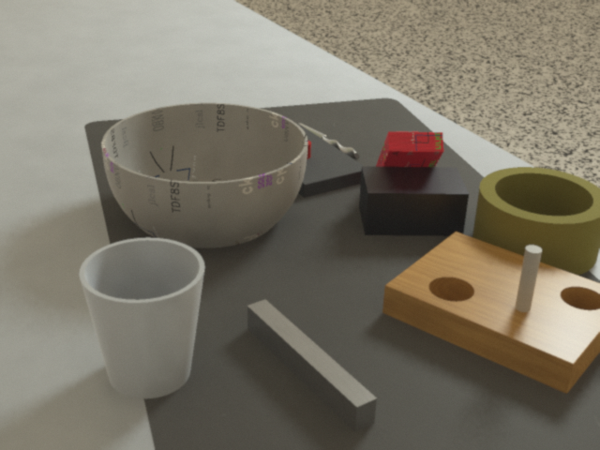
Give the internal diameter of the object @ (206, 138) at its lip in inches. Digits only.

6

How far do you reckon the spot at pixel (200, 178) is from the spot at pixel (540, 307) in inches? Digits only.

13

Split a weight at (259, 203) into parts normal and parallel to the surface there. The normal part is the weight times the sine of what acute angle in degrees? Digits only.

9

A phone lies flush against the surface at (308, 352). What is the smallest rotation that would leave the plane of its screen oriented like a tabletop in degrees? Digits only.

0

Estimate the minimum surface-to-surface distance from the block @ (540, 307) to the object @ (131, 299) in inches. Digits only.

6

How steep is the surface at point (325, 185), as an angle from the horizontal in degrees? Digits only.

89

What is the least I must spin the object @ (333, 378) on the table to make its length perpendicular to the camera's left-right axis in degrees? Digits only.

35

